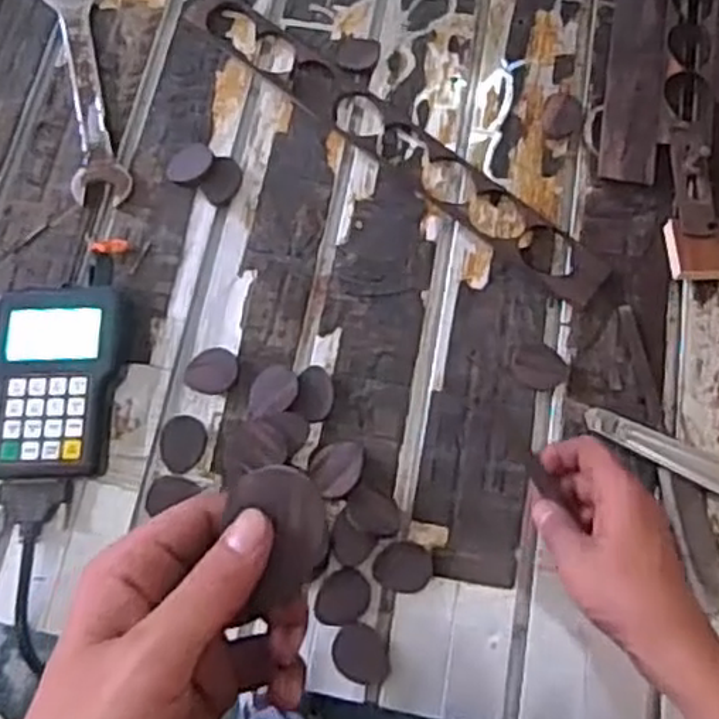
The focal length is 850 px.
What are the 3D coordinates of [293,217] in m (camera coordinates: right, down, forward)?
(-0.058, -0.128, 0.738)

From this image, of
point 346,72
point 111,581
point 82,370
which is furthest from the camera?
point 346,72

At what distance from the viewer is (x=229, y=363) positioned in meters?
0.715

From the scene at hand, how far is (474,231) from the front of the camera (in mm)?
728

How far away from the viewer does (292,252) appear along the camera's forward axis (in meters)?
0.731

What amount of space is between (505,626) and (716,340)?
28.3 centimetres

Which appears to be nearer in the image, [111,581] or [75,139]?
[111,581]

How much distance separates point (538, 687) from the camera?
67.5 cm

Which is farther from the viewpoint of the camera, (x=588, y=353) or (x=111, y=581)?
(x=588, y=353)

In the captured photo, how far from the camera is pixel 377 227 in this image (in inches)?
28.98

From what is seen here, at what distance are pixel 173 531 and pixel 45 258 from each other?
48.4 centimetres

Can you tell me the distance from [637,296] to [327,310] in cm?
26.2

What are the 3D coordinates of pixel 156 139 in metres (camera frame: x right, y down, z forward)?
(-0.186, -0.203, 0.752)

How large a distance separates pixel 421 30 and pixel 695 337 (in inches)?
14.67

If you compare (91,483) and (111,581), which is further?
(91,483)

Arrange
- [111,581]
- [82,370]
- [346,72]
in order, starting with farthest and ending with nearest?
[346,72] → [82,370] → [111,581]

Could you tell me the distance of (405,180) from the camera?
2.435ft

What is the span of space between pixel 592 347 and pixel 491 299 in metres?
0.091

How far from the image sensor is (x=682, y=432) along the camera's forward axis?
0.698 metres

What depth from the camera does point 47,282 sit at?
2.408 ft

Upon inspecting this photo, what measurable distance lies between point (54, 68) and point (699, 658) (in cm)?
69.6

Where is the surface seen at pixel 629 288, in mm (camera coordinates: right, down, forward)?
(228, -64, 714)

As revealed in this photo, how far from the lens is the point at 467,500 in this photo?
2.270ft
